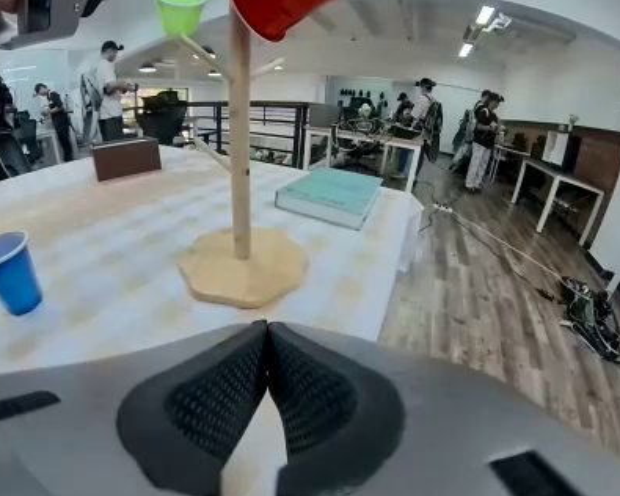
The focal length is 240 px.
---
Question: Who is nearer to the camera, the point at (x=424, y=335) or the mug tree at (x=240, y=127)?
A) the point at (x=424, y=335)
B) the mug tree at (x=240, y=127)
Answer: B

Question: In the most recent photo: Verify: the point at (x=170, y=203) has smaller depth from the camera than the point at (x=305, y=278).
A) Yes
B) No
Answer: B

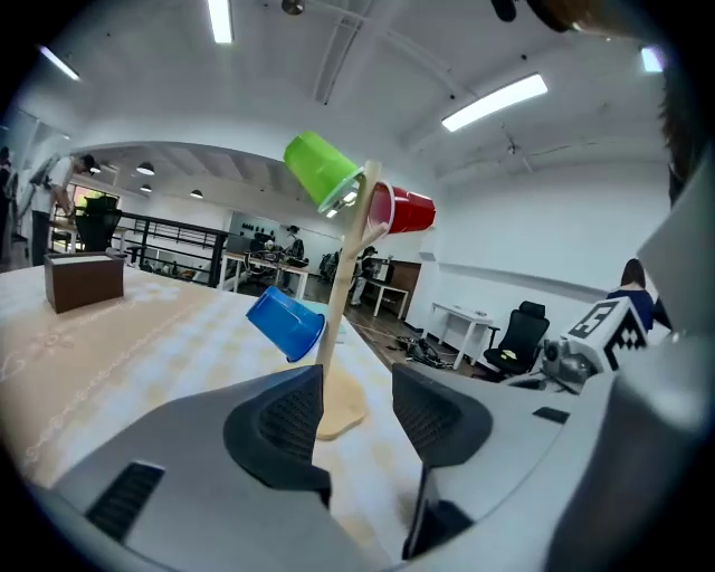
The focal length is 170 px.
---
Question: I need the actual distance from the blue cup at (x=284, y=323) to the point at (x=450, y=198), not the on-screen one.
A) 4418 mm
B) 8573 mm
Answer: A

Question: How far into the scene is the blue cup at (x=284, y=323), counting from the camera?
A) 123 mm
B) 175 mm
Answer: B

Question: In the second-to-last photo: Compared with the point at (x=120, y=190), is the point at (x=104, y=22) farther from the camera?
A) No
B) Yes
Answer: B

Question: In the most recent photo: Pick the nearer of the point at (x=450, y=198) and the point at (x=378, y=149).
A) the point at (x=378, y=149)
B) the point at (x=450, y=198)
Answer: A

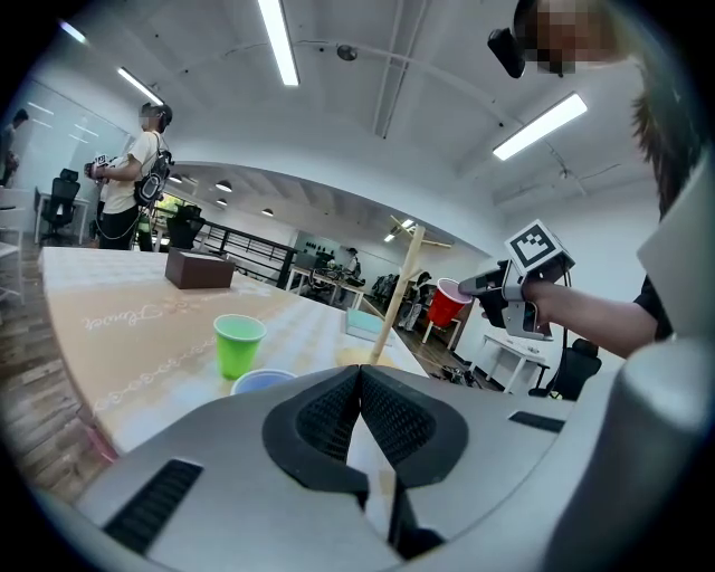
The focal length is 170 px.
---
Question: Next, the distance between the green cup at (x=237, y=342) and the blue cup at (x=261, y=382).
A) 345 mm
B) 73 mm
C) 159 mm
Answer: B

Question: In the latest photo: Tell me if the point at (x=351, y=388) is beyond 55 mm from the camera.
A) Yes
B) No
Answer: A

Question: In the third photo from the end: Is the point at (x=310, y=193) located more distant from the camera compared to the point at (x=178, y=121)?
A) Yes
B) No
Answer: B

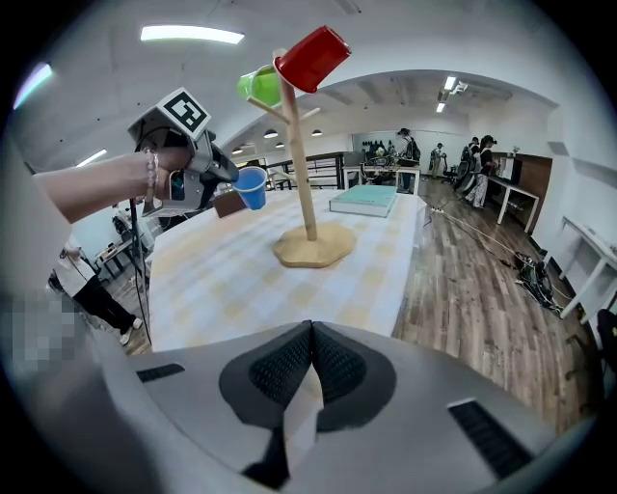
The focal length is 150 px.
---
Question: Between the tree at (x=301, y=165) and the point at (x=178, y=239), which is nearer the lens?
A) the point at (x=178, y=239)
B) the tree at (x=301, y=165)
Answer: B

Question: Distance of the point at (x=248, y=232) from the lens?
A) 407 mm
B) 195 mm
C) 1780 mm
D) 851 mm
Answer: A

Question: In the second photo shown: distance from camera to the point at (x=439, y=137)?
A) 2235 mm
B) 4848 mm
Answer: A

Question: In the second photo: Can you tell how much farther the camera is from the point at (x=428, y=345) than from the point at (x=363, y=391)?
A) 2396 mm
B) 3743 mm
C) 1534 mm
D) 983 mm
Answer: A

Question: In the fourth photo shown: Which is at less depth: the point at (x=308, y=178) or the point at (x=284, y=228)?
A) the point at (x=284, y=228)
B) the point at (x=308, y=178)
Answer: B

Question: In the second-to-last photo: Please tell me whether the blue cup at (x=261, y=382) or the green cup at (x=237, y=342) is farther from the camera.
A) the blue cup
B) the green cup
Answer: B

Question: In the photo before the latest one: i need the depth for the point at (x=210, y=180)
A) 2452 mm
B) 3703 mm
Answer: B

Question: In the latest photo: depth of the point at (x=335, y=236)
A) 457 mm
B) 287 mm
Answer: B

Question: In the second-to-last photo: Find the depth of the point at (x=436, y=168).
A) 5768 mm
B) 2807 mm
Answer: B

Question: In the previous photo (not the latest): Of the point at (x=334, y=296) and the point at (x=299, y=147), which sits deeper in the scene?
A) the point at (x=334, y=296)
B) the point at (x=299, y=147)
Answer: A

